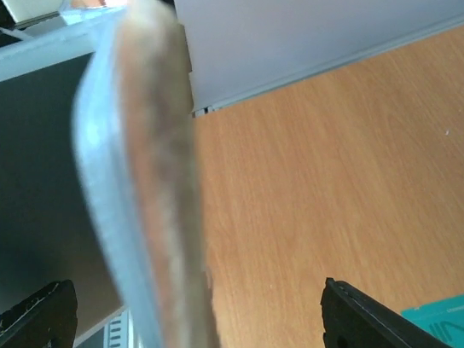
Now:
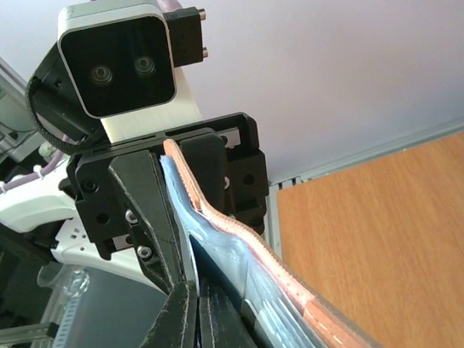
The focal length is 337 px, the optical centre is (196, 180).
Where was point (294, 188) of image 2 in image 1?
[207, 116]
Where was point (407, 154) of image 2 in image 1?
[306, 84]
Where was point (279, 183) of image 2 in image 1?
[192, 112]
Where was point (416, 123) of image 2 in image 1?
[315, 56]
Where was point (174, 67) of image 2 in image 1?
moved
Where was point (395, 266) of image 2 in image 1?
[292, 180]
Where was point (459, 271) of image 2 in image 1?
[340, 180]
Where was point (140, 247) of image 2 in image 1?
moved
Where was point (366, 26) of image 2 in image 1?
out of view
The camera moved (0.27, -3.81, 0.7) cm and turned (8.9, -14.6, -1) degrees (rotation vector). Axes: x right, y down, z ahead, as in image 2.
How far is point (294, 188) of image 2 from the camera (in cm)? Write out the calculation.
Same point in image 1: (207, 116)
Lens distortion: small
Corrected for the turn = (207, 116) rotated by (-8.9, 14.6, 1) degrees = (296, 169)
Disparity in y = 169 − 188 = -19 px
Pixels from centre = 169 − 180 = -11 px
Depth = (focal length × move down − pixels from centre × move ahead) / disparity = (337 × (-3.81) − (-11) × 0.7) / (-19) = (-1283.97 − (-7.7)) / (-19) = -1276.27 / (-19) = 67.2 cm
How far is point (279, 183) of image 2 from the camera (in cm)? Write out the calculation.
Same point in image 1: (192, 112)
Lens distortion: small
Corrected for the turn = (192, 112) rotated by (-8.9, 14.6, 1) degrees = (280, 165)
Disparity in y = 165 − 183 = -18 px
Pixels from centre = 165 − 180 = -15 px
Depth = (focal length × move down − pixels from centre × move ahead) / disparity = (337 × (-3.81) − (-15) × 0.7) / (-18) = (-1283.97 − (-10.5)) / (-18) = -1273.47 / (-18) = 70.7 cm
